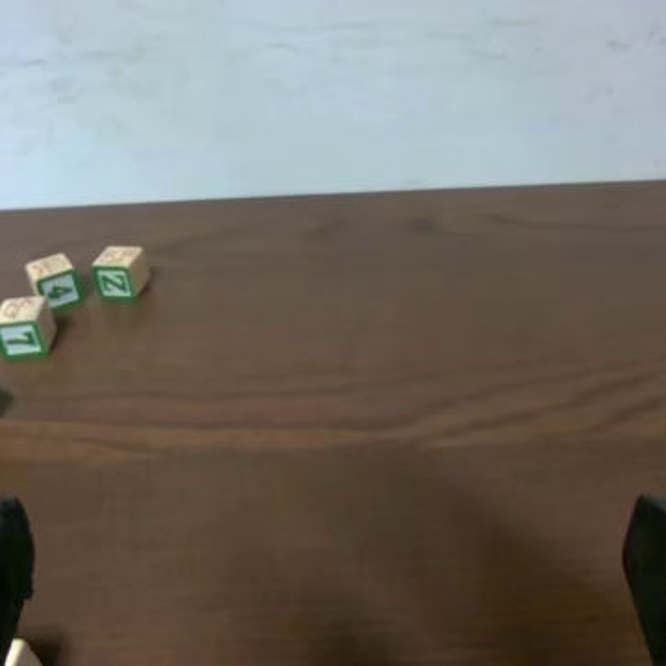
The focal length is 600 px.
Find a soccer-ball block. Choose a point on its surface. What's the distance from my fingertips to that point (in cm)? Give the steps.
Where the fingertips would meet: at (317, 550), depth ≈ 9.5 cm
Soccer-ball block: at (21, 324), depth ≈ 39.4 cm
Forward = object depth − fingertip depth = 39.4 − 9.5 = 29.9 cm
Right of the fingertips ≈ -19.5 cm
Down from the fingertips ≈ -3.9 cm
Distance = √(forward² + right² + down²) = √(29.9² + (-19.5)² + (-3.9)²) = 35.9 cm
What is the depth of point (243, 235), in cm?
54.0
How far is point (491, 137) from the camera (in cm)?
58.3
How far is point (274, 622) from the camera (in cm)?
25.0
